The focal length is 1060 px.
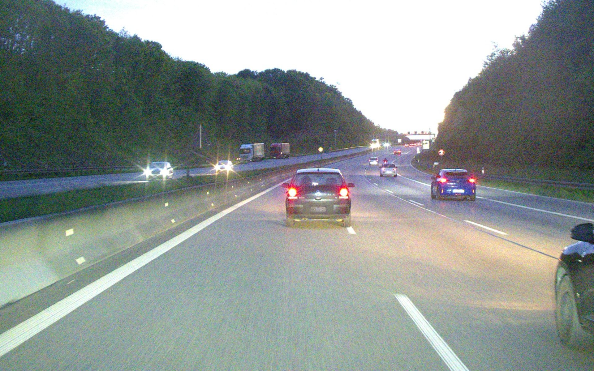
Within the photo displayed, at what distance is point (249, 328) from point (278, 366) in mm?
1848

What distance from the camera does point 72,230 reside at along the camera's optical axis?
14.7 meters

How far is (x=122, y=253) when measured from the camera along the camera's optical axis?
1737 centimetres

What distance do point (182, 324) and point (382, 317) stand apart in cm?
206

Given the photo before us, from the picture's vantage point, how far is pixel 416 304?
459 inches

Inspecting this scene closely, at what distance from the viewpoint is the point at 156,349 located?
8.65 meters

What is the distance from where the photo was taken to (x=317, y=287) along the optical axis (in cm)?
1317

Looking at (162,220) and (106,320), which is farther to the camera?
(162,220)

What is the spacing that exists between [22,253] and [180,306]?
2.17m

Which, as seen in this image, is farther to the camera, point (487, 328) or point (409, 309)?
point (409, 309)

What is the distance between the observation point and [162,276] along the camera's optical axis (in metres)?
14.1

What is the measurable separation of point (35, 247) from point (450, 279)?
5473 mm

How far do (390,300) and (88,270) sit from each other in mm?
4806

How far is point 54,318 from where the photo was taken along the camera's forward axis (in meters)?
10.3

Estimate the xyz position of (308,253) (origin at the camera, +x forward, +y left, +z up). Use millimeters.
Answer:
(18070, -237, -1221)

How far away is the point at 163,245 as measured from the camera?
763 inches

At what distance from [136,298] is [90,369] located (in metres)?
4.11

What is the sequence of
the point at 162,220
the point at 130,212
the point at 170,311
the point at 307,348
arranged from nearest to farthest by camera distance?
the point at 307,348
the point at 170,311
the point at 130,212
the point at 162,220

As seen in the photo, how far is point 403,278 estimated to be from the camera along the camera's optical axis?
14.3 meters

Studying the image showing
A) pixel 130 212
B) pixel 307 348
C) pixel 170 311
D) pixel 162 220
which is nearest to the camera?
pixel 307 348

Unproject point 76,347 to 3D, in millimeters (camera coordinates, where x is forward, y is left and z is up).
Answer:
(8708, 1794, -1352)

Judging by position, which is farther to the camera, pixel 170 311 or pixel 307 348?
pixel 170 311

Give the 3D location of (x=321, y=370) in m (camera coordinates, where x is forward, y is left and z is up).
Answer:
(7.88, -0.20, -1.40)
